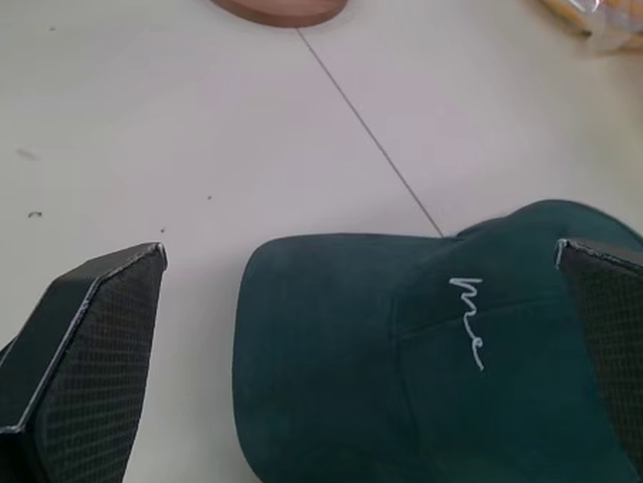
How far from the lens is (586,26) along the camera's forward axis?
0.498 m

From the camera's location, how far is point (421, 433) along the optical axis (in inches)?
10.04

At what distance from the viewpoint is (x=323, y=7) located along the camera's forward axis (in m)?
0.457

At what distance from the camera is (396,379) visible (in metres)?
0.262

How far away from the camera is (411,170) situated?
1.328 feet

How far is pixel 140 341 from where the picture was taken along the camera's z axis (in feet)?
0.286

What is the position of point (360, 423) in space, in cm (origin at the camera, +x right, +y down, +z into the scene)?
(1.8, 8.4, 26.1)

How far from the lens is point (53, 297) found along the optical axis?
7.2 cm

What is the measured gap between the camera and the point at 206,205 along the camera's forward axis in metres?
0.334

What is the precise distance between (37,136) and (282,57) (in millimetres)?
191

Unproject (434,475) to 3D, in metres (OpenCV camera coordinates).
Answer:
(0.051, 0.105, 0.257)

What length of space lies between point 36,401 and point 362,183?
33.5 centimetres

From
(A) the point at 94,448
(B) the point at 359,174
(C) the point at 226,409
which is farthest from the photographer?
(B) the point at 359,174

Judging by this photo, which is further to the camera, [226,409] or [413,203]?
[413,203]

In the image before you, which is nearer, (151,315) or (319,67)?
(151,315)

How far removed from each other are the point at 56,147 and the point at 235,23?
0.592ft

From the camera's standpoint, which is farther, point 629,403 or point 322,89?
point 322,89

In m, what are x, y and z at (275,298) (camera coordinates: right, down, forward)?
(-0.024, 0.030, 0.295)

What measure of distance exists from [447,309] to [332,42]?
276mm

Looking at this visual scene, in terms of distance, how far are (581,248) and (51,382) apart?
84 millimetres

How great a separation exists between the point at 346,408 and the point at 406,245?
11.0 cm

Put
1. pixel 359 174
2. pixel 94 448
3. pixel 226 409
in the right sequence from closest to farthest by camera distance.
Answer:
pixel 94 448 < pixel 226 409 < pixel 359 174

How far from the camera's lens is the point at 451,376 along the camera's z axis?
250mm
